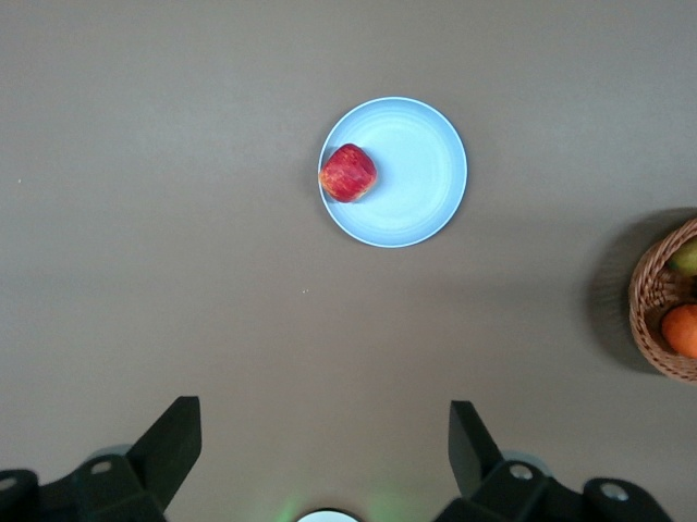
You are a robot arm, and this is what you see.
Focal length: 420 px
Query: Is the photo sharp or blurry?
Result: Mostly sharp and clear
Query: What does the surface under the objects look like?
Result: It is a plain, smooth, greyish surface.
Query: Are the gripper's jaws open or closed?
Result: The gripper is open, with a wide gap between its jaws.
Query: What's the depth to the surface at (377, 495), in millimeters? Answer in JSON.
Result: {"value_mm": 707}
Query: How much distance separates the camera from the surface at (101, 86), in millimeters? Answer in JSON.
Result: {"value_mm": 589}
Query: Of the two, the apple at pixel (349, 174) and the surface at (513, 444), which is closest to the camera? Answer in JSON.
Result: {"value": "apple at pixel (349, 174)"}
